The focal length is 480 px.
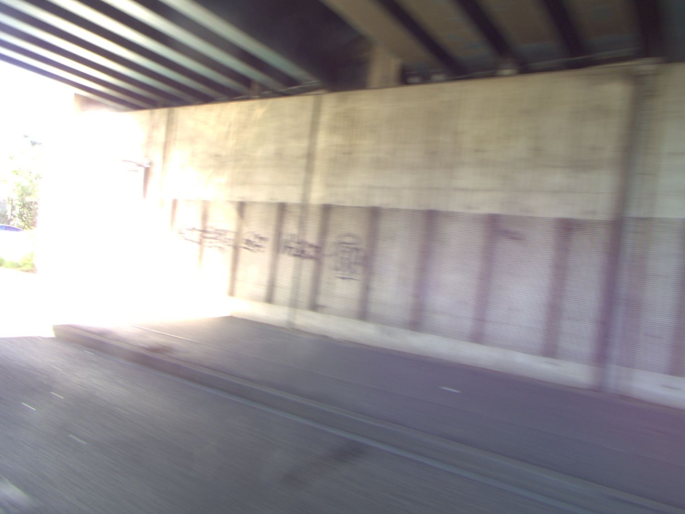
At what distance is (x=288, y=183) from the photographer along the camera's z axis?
9.71m

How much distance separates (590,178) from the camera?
7.11 meters

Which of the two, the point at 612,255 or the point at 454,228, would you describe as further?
the point at 454,228

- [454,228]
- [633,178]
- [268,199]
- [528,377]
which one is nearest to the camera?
[633,178]

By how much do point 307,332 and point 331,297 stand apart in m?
0.85

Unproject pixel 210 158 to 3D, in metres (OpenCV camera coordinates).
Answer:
(-3.03, -2.16, 10.80)

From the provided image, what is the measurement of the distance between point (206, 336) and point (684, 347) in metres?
6.86

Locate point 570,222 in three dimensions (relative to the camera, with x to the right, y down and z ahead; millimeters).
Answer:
(3345, -490, 7152)

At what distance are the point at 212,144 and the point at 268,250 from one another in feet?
9.59

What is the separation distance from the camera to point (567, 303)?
712cm

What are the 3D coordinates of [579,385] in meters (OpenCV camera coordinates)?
(3.42, 1.78, 6.94)

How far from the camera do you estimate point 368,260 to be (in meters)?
8.64

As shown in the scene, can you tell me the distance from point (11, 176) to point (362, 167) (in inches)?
1947

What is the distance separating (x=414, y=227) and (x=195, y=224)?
17.4ft

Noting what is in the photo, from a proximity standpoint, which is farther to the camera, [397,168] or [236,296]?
[236,296]

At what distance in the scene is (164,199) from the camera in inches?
455

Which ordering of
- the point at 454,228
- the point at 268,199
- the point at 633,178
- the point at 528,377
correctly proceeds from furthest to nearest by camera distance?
the point at 268,199 > the point at 454,228 > the point at 528,377 > the point at 633,178

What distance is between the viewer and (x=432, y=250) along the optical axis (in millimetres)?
8145

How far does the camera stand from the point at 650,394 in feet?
21.5

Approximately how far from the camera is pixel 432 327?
804 centimetres

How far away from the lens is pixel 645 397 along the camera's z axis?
657 centimetres

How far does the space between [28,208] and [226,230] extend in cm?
5363

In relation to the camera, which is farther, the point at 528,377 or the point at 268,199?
the point at 268,199
